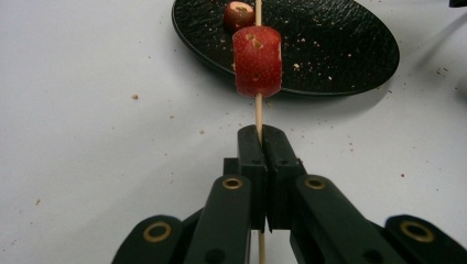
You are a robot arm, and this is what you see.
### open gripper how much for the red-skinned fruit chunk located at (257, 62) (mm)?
17 millimeters

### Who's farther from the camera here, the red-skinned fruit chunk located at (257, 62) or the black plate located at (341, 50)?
The black plate

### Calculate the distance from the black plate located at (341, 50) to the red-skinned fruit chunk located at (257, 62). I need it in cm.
17.2 centimeters

